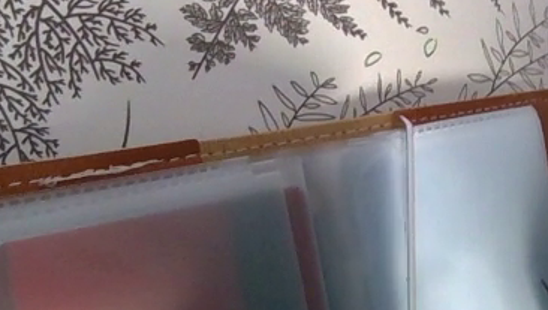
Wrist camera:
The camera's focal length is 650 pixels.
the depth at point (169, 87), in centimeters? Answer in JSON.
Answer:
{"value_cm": 13}
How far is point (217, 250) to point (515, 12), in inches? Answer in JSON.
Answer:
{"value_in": 4}
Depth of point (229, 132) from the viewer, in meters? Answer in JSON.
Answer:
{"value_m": 0.13}
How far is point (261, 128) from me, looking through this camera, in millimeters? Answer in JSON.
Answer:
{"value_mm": 134}
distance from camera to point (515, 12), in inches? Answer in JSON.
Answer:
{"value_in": 6}
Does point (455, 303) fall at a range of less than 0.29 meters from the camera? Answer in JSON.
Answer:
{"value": true}
